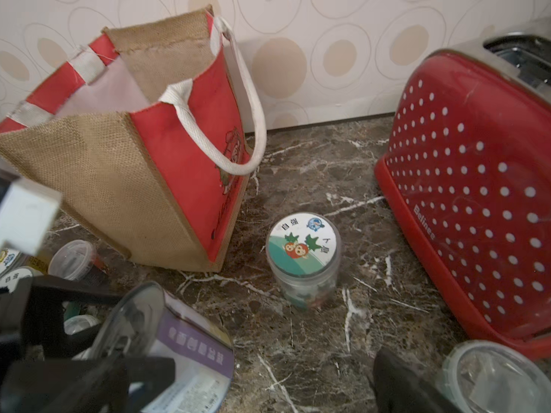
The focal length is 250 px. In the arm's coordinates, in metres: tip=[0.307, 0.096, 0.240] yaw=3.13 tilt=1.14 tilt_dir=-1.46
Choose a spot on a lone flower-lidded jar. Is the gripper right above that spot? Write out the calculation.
Lone flower-lidded jar: pixel (304, 251)
Where the gripper would land: (303, 409)
Offset right in the image: about 0.024 m
Offset up in the image: about 0.127 m
Image right, in the arm's axes = (cos(yaw), sin(yaw)) = (cos(3.13), sin(3.13)) = (-1.000, 0.012)
Image up, in the arm's axes = (-sin(yaw), cos(yaw)) = (-0.012, -1.000)
Move = offset right * image right + offset up * image up = 0.024 * (-1.000, 0.012) + 0.127 * (-0.012, -1.000) = (-0.026, -0.127) m
Target = tip + move = (0.307, 0.096) + (-0.026, -0.127) = (0.281, -0.031) m
Distance to move = sqrt((-0.026)^2 + (-0.127)^2) = 0.130 m
Lined up (within 0.02 m)? 0.130 >= 0.02, so no
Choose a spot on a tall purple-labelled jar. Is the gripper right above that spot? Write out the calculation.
Tall purple-labelled jar: pixel (195, 359)
Where the gripper would land: (303, 409)
Offset right in the image: about -0.059 m
Offset up in the image: about 0.017 m
Image right, in the arm's axes = (cos(yaw), sin(yaw)) = (cos(3.13), sin(3.13)) = (-1.000, 0.012)
Image up, in the arm's axes = (-sin(yaw), cos(yaw)) = (-0.012, -1.000)
Move = offset right * image right + offset up * image up = -0.059 * (-1.000, 0.012) + 0.017 * (-0.012, -1.000) = (0.059, -0.018) m
Target = tip + move = (0.307, 0.096) + (0.059, -0.018) = (0.366, 0.078) m
Distance to move = sqrt(0.059^2 + (-0.018)^2) = 0.062 m
Lined up (within 0.02 m)? 0.062 >= 0.02, so no
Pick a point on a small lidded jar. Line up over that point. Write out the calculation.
Small lidded jar: pixel (501, 390)
Where the gripper would land: (303, 409)
Offset right in the image: about 0.160 m
Offset up in the image: about 0.007 m
Image right, in the arm's axes = (cos(yaw), sin(yaw)) = (cos(3.13), sin(3.13)) = (-1.000, 0.012)
Image up, in the arm's axes = (-sin(yaw), cos(yaw)) = (-0.012, -1.000)
Move = offset right * image right + offset up * image up = 0.160 * (-1.000, 0.012) + 0.007 * (-0.012, -1.000) = (-0.160, -0.005) m
Target = tip + move = (0.307, 0.096) + (-0.160, -0.005) = (0.147, 0.091) m
Distance to move = sqrt((-0.160)^2 + (-0.005)^2) = 0.160 m
Lined up already (within 0.02 m)? 0.160 >= 0.02, so no
